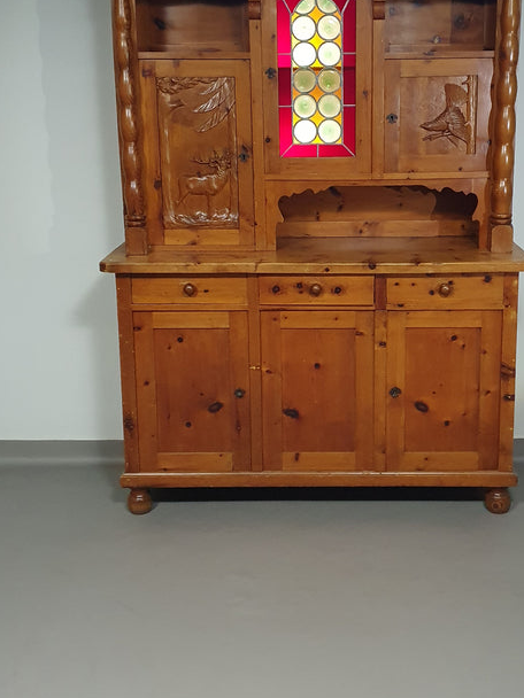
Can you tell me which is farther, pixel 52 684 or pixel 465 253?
pixel 465 253

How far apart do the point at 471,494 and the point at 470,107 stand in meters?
1.55

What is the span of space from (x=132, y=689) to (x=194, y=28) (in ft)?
7.90

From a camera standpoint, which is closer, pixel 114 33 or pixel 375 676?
pixel 375 676

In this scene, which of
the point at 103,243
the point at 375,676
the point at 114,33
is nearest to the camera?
the point at 375,676

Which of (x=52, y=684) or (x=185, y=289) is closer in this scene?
(x=52, y=684)

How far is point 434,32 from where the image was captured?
3402mm

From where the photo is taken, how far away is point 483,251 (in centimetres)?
330

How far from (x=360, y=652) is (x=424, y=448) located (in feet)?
3.16

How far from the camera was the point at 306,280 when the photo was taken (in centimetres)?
325

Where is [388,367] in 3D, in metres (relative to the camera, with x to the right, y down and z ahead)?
(0.48, 0.07, 3.31)

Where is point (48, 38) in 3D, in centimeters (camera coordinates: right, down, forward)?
(-88, -129, 361)

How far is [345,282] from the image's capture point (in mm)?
3241

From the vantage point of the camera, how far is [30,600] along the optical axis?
2.99m

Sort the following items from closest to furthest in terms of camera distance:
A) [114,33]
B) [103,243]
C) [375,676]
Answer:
[375,676] < [114,33] < [103,243]

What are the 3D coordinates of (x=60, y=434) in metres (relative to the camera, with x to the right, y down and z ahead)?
(-0.90, 0.38, 4.05)

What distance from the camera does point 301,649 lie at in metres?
2.67

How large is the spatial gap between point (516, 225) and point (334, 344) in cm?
103

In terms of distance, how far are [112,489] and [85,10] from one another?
6.51 feet

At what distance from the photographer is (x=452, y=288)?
3.21 meters

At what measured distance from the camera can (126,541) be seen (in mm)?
3339

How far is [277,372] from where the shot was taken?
336 centimetres

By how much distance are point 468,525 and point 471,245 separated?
109cm
